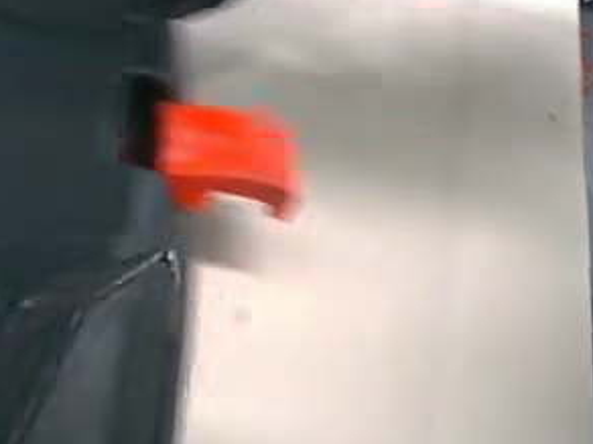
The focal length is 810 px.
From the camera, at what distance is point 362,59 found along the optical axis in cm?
31.9

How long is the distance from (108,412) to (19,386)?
1.2cm

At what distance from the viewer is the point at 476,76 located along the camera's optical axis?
1.051 ft

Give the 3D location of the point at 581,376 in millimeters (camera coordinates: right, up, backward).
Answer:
(84, -45, -227)

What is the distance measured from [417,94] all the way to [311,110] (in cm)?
4.4

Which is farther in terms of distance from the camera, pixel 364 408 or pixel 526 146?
pixel 526 146

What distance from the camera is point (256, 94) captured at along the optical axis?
0.297 m

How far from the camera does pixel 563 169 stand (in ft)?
0.944

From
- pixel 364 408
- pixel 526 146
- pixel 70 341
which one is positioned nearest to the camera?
pixel 70 341

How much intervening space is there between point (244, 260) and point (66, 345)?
0.575 feet

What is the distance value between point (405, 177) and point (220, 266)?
0.075 meters

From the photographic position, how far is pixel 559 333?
237mm

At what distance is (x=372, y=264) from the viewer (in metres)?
0.252

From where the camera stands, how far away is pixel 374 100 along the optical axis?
0.304 m

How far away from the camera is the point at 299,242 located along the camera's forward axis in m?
0.255

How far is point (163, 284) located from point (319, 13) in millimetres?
259

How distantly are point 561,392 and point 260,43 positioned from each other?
176mm

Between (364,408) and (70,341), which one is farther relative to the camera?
(364,408)

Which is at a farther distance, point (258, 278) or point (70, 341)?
point (258, 278)

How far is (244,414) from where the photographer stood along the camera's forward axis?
0.698 ft

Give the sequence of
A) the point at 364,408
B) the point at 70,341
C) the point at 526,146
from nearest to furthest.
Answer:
1. the point at 70,341
2. the point at 364,408
3. the point at 526,146

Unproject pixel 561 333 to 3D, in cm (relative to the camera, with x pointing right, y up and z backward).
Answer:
(8.1, -3.4, -23.7)

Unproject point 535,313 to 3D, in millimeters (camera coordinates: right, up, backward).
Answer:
(74, -28, -242)
